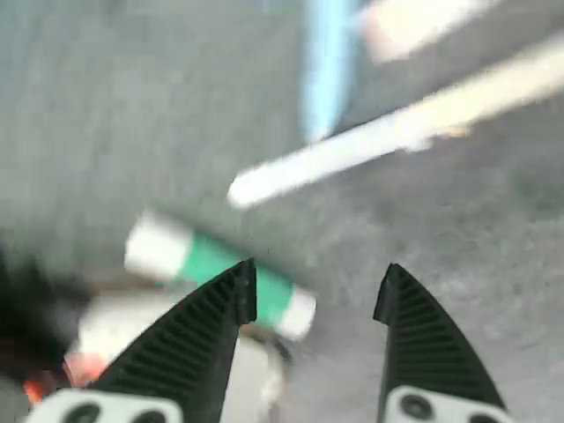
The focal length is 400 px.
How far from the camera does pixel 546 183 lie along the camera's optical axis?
145 mm

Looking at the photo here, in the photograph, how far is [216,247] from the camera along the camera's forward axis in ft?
0.562

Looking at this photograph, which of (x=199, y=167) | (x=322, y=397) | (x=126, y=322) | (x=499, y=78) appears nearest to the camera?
(x=499, y=78)

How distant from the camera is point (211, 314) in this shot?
0.346 ft

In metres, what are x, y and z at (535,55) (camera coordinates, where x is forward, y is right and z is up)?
(0.120, 0.074, 0.047)

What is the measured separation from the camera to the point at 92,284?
0.192 meters

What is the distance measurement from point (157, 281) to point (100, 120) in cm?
7.8

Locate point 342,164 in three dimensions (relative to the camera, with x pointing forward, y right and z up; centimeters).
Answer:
(14.5, 1.9, 1.7)

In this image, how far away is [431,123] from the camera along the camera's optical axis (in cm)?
13.3

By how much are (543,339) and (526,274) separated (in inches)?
1.75

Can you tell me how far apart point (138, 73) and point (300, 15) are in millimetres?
57

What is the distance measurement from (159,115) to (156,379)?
0.093m

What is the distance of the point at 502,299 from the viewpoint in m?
0.176

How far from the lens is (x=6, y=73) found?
0.454 feet

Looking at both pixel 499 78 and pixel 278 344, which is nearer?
pixel 499 78

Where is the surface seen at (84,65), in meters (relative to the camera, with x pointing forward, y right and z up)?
(0.135, -0.070, 0.049)

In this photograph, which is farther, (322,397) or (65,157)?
(322,397)

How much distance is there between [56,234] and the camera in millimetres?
177

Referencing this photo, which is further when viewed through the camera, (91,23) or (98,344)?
(98,344)

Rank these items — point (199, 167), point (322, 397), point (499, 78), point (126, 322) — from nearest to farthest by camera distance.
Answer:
1. point (499, 78)
2. point (199, 167)
3. point (126, 322)
4. point (322, 397)

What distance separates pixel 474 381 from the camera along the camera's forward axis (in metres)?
0.083

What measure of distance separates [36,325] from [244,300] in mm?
157

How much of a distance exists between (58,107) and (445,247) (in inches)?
6.20
